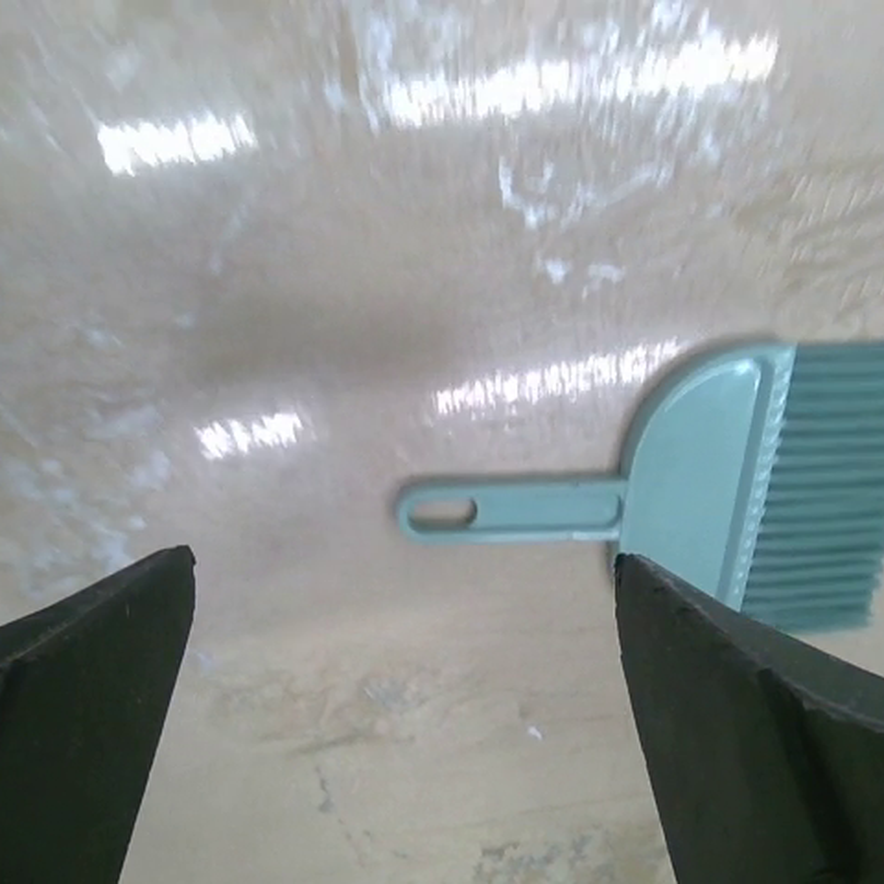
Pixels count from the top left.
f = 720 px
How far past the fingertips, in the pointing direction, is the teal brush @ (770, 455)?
approx. 9.0 cm

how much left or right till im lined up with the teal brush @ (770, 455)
12.9 cm right

